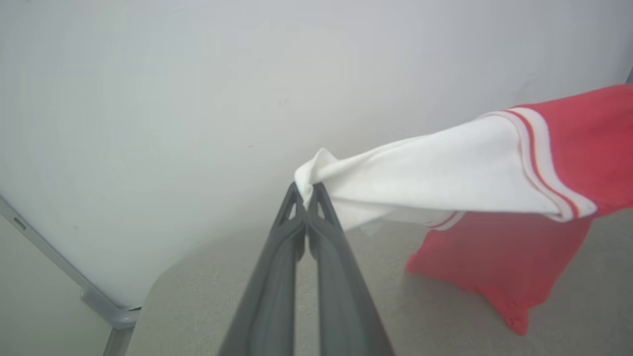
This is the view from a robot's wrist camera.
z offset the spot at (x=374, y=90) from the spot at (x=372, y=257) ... 16.3 centimeters
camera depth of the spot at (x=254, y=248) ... 52.5 centimeters
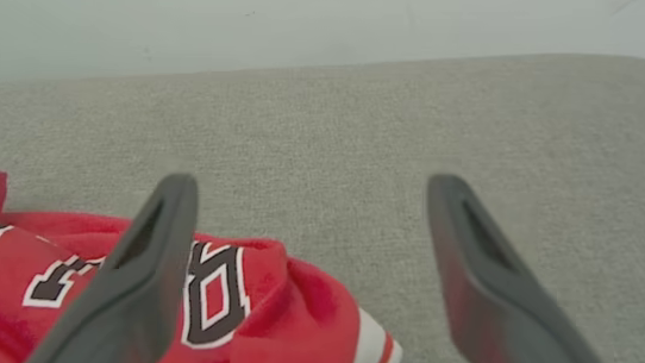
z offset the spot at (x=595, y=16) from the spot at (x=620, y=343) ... 35.2 centimeters
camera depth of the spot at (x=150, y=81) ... 43.8 centimeters
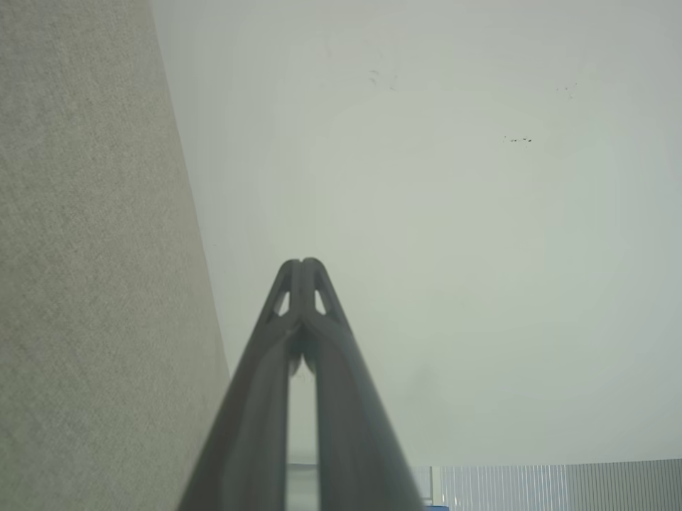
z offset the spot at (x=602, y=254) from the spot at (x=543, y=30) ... 25.3 centimeters
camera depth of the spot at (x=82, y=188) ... 18.9 centimeters
